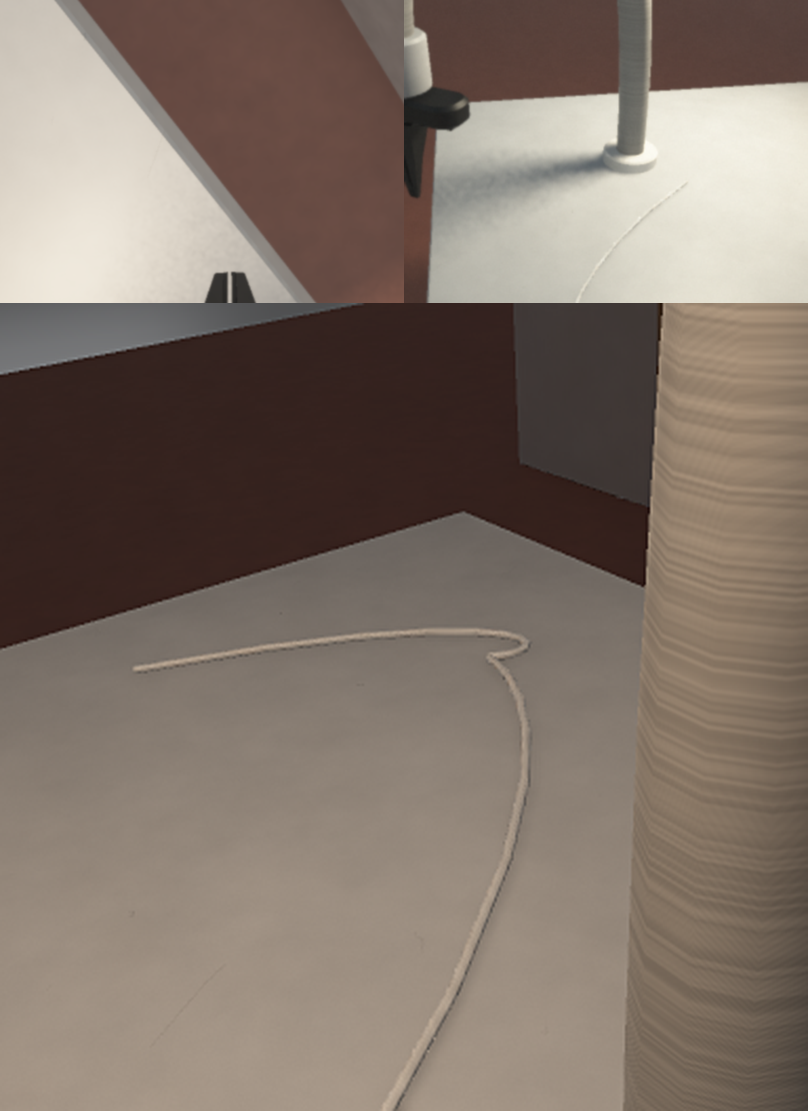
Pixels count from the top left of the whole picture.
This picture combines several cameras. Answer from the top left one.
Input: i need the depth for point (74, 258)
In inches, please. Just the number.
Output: 9.3
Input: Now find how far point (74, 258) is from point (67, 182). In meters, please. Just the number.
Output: 0.046
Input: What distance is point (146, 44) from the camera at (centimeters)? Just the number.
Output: 82.2
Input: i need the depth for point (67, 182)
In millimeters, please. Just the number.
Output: 221
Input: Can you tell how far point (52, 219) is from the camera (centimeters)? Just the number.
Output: 22.9
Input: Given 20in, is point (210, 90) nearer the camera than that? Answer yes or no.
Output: no
